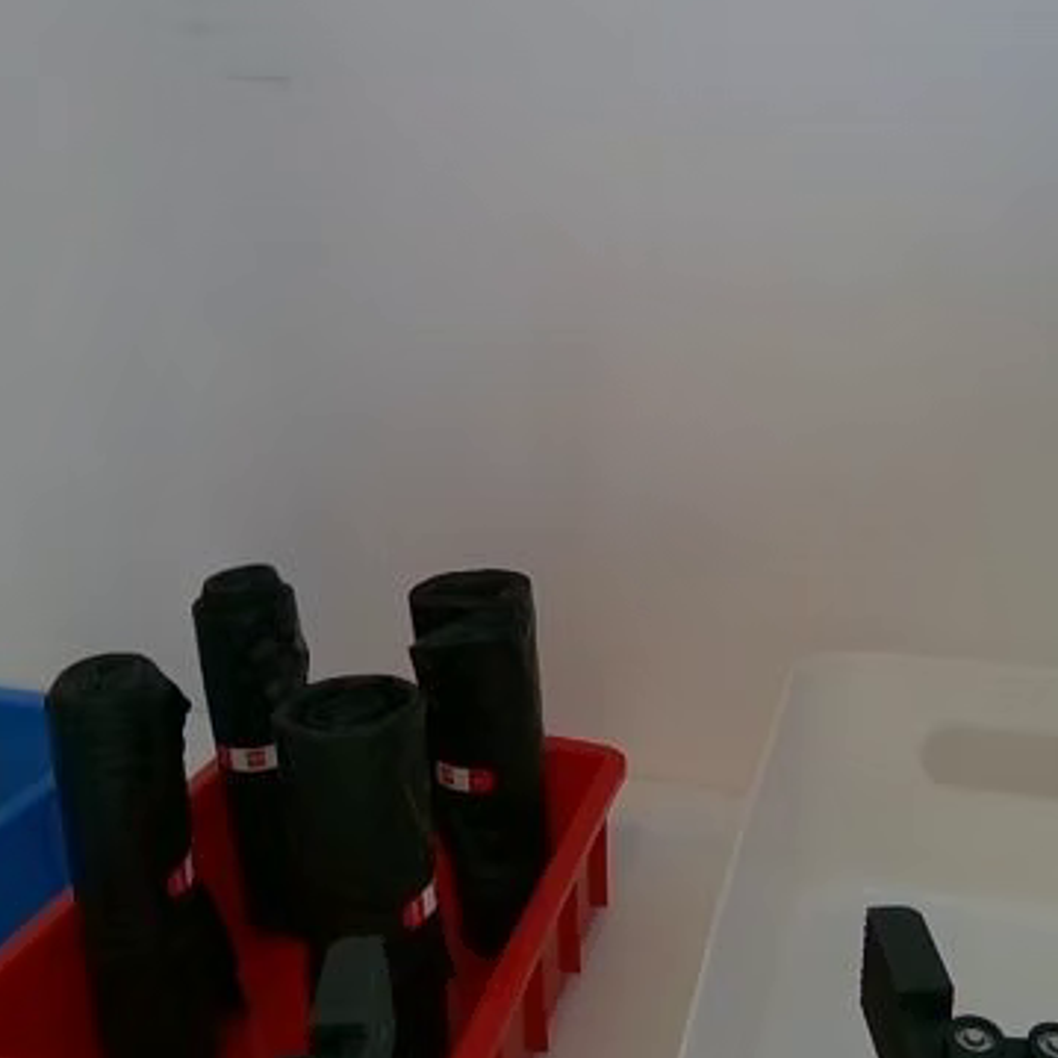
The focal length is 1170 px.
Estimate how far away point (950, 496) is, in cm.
52.3
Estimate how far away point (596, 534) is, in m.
0.581
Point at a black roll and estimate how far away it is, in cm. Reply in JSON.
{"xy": [163, 965], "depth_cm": 39.6}
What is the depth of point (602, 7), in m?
0.480
